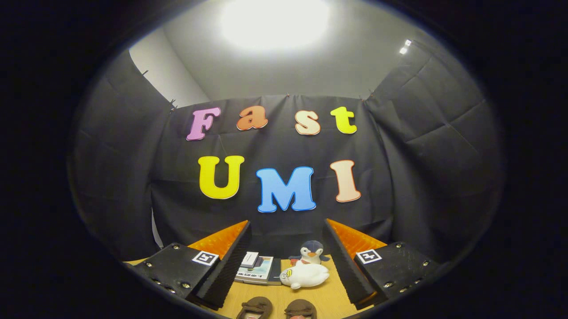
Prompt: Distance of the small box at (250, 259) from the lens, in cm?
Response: Its depth is about 54.2 cm.

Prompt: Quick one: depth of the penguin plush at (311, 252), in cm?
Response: The camera is 50.3 cm from the penguin plush at (311, 252).

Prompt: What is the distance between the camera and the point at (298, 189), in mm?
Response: It's roughly 876 mm from the lens.

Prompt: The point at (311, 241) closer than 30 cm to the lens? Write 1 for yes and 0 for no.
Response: 0

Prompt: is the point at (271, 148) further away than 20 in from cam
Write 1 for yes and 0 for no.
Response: 1

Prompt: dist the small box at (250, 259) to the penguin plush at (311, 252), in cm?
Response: Around 30.2 cm.

